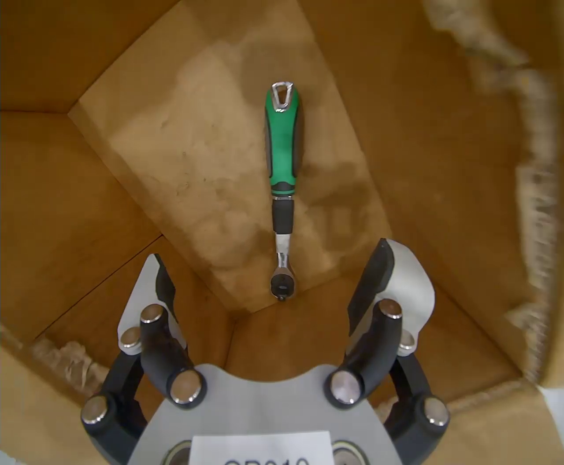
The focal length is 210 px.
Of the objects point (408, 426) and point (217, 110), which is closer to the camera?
point (408, 426)

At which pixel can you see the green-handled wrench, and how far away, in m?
(282,175), 0.180 m

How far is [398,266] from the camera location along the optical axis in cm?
8.5

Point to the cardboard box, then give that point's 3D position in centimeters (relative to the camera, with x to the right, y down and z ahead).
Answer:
(67, 198), at (-16.5, -2.6, 16.0)

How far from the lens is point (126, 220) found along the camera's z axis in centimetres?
19.9

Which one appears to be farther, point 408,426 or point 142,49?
point 142,49

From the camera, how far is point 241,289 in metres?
0.258

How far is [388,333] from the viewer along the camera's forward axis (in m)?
0.068

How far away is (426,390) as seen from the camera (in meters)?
0.070

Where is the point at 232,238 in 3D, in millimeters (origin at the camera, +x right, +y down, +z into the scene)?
(-48, 9, 232)

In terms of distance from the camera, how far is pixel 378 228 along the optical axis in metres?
0.224

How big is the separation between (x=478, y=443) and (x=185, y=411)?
15.7cm

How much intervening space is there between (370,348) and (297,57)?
0.671ft

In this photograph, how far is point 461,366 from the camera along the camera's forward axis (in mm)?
119

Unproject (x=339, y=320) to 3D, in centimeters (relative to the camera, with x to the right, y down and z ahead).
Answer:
(5.8, 8.4, 20.2)

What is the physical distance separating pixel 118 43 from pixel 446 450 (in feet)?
1.138

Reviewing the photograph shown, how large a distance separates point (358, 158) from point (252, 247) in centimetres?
13.9

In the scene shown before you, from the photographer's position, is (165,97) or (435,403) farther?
(165,97)

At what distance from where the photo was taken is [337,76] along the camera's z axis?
159 millimetres
